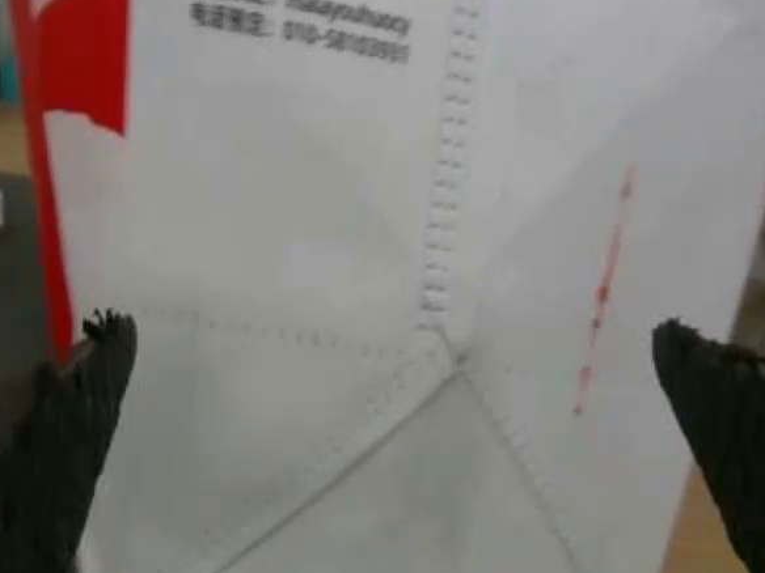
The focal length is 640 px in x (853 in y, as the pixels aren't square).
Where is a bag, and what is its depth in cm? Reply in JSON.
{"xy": [397, 260], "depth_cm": 18.7}
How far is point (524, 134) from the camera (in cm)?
18.4
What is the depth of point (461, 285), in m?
0.190
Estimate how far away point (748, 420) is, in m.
0.102
